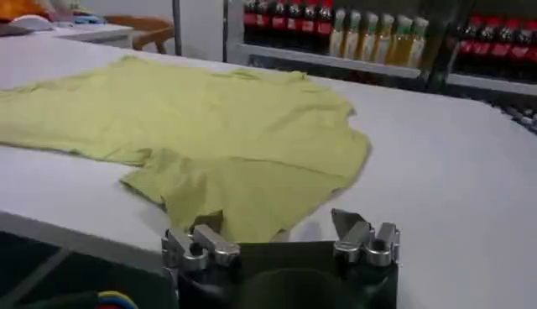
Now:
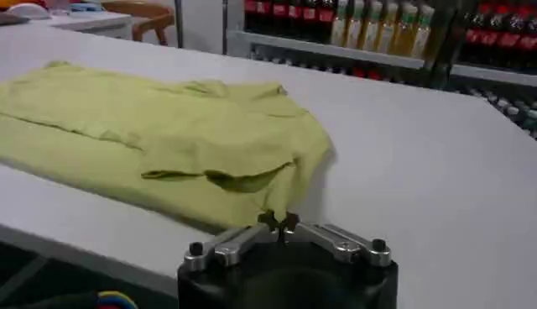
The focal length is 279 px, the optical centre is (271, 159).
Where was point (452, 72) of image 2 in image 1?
[447, 81]
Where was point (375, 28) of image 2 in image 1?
[372, 40]
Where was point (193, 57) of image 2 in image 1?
[199, 65]
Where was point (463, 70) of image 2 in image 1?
[458, 79]
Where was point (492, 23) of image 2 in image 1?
[484, 34]
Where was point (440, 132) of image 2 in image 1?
[447, 133]
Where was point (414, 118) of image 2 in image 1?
[421, 121]
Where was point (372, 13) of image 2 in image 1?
[369, 26]
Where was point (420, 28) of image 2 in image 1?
[415, 40]
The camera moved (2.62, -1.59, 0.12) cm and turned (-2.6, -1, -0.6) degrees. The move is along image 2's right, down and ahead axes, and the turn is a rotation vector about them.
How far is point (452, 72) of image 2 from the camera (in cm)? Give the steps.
Same point in image 1: (447, 81)
Lens distortion: small
With the camera's turn undone = (447, 81) rotated by (2.6, 1, 0.6) degrees = (457, 68)
Shift in x = 457 − 452 = 5 px, too small to triangulate
Depth ≈ 121.6 cm
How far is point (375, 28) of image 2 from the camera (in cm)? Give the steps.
Same point in image 1: (372, 40)
Lens distortion: small
With the camera's turn undone = (372, 40) rotated by (2.6, 1, 0.6) degrees = (381, 25)
Shift in x = 381 − 375 = 6 px, too small to triangulate
Depth ≈ 122.2 cm
